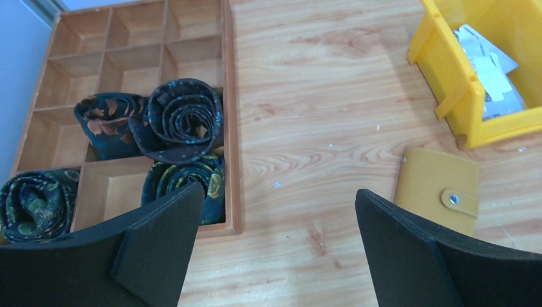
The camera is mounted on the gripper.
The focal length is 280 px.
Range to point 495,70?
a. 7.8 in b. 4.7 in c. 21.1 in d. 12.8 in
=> d
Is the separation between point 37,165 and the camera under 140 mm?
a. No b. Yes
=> a
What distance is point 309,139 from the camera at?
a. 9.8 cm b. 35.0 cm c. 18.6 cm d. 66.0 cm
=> b
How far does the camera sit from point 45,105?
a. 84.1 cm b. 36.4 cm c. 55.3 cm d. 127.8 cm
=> b
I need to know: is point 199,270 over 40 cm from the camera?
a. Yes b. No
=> b
